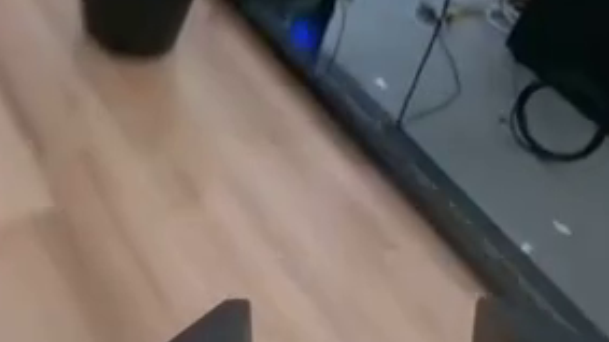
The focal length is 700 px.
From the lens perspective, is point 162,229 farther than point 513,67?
No

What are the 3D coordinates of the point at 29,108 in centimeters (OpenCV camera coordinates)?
(-20.9, -4.7, 53.1)

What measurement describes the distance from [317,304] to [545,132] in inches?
78.58

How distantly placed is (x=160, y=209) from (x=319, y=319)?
0.448 ft

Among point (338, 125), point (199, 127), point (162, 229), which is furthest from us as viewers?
point (338, 125)

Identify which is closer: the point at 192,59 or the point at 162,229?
the point at 162,229

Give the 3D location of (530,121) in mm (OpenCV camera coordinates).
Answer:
(748, -162, 2316)

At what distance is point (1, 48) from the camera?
0.574 meters

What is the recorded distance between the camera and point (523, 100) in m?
2.308

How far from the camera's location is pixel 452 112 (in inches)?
89.01

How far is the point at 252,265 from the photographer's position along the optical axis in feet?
1.578

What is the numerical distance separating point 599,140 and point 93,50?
1.975 m

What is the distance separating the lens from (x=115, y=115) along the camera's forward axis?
1.819 feet

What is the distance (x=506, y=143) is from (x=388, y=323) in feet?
6.043

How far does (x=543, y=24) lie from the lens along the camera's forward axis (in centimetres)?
249.0

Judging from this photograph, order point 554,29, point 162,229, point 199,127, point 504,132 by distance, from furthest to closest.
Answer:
point 554,29 → point 504,132 → point 199,127 → point 162,229

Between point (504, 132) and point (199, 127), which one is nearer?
point (199, 127)

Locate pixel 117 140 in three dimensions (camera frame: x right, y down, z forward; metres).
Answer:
(-0.142, -0.022, 0.533)

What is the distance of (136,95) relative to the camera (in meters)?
0.576

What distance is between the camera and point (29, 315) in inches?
16.01

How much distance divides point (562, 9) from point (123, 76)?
2152 mm

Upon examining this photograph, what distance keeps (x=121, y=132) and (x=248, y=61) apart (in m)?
0.162

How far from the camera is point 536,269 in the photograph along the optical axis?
1.826 m
